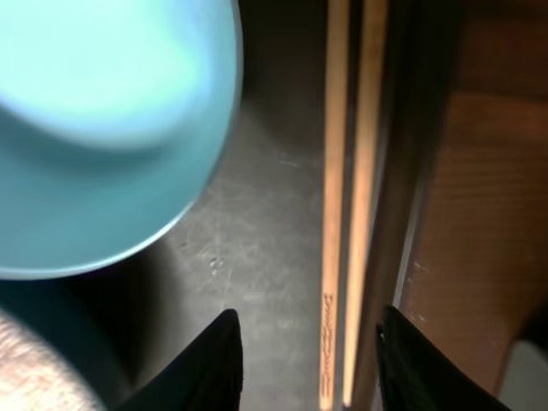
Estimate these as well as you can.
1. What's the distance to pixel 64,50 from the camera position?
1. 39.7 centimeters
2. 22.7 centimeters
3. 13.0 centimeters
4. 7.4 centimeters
3
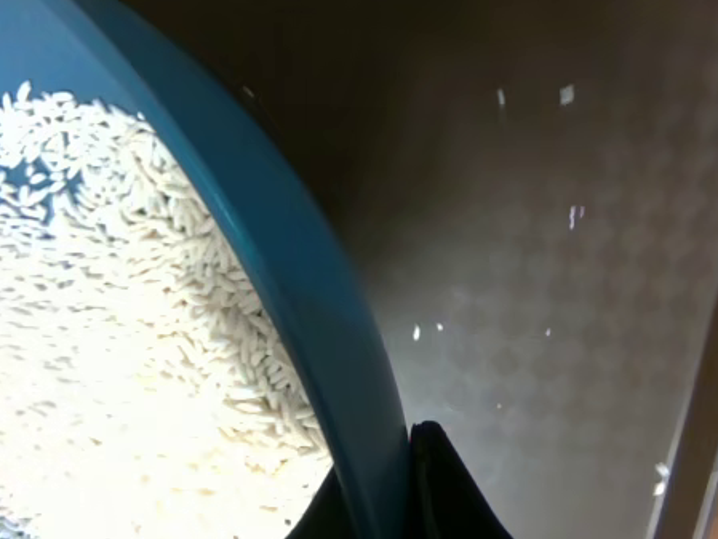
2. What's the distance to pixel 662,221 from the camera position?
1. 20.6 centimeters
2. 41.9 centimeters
1
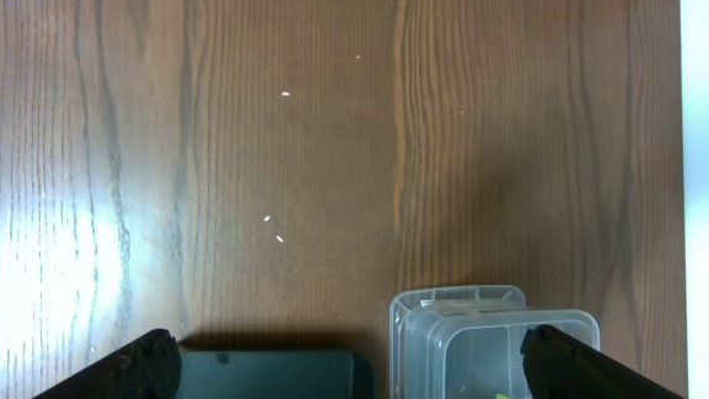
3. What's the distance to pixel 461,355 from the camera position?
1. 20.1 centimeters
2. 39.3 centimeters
2
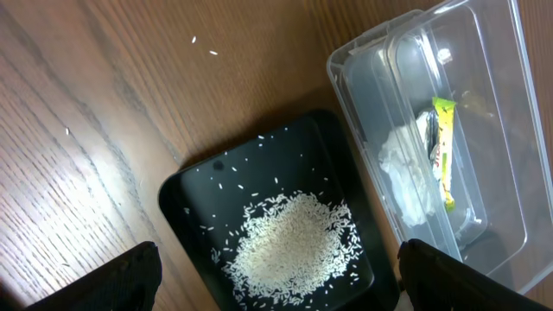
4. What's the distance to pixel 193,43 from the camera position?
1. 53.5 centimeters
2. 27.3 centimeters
2
